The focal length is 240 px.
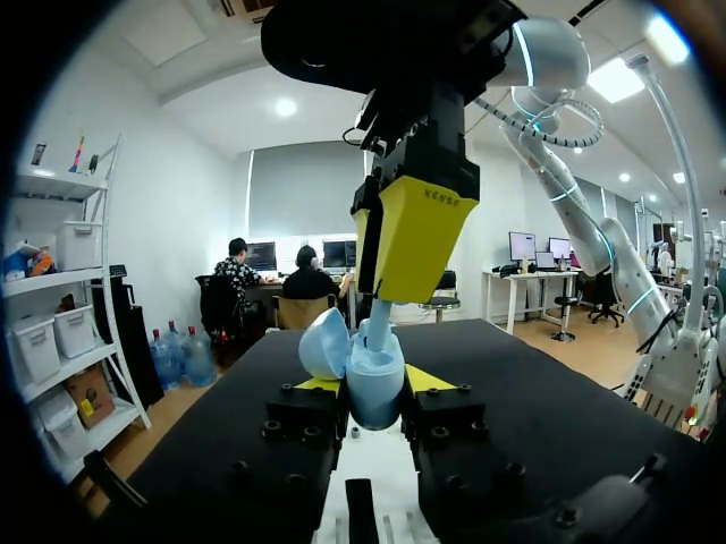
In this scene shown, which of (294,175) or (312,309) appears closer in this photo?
(312,309)

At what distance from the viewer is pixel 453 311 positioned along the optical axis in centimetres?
280.0

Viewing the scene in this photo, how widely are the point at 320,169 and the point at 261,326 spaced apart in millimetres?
1968

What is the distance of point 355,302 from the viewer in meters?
2.415

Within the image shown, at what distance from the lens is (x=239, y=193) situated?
104.05 inches

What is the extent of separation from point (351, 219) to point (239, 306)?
1.590 meters

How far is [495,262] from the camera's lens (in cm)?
274.2

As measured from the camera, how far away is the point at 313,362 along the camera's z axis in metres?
0.091

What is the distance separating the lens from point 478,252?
273.2 centimetres

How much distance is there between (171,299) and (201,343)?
643 millimetres

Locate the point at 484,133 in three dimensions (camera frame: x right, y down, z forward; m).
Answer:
(1.382, -1.797, 2.360)

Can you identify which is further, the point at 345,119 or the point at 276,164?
the point at 276,164

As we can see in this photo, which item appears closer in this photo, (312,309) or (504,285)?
(312,309)

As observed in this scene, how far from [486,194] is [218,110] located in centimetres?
324.3

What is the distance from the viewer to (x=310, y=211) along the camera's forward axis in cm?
272.1

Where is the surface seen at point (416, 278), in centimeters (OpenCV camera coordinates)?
(1.3, 0.0, 7.4)

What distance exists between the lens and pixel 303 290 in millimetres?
1693
